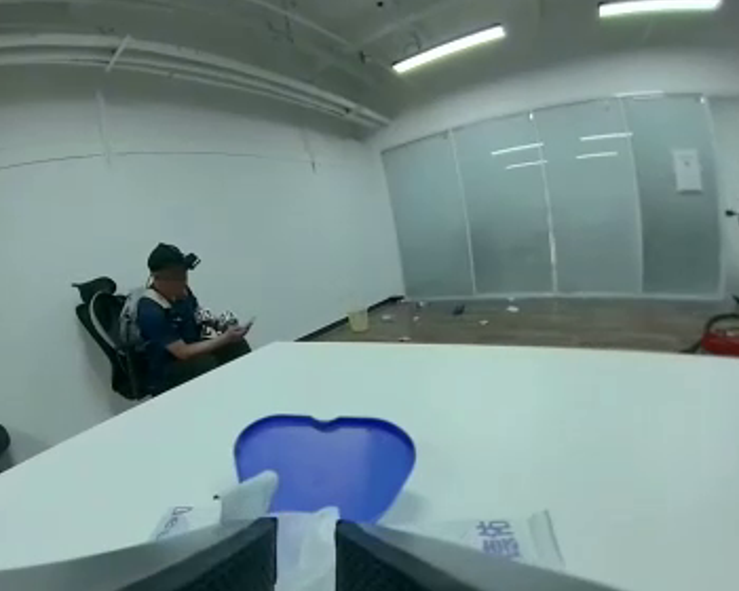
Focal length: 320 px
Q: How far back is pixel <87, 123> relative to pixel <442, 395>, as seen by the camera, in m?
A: 1.46
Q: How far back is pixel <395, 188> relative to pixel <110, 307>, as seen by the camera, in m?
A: 3.16
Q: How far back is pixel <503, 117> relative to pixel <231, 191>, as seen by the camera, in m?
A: 1.02
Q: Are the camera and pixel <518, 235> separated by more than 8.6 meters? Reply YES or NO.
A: NO
